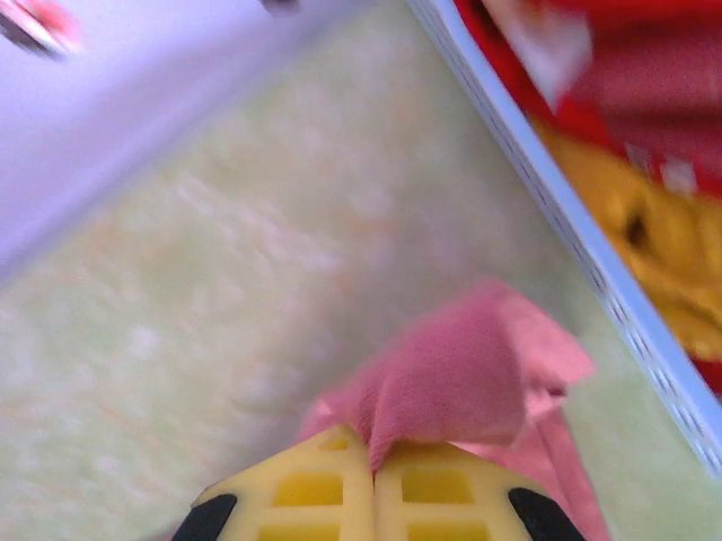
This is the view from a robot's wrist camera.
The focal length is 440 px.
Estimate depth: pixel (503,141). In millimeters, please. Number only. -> 231
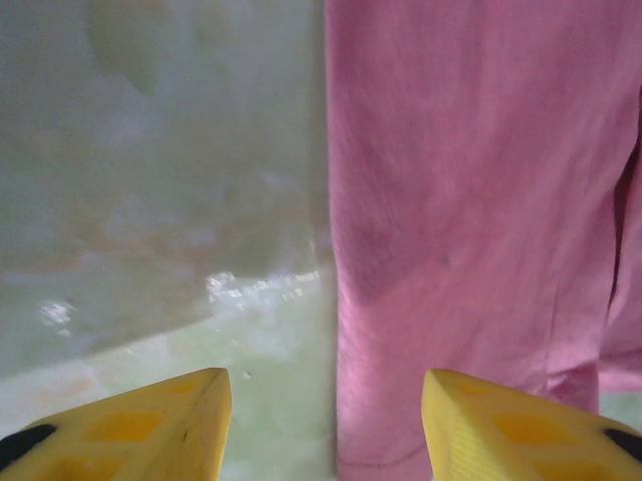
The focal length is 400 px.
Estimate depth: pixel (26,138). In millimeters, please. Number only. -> 81
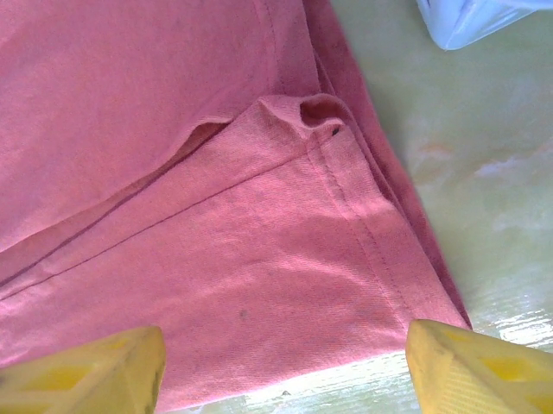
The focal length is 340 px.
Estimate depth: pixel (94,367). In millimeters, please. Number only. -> 69
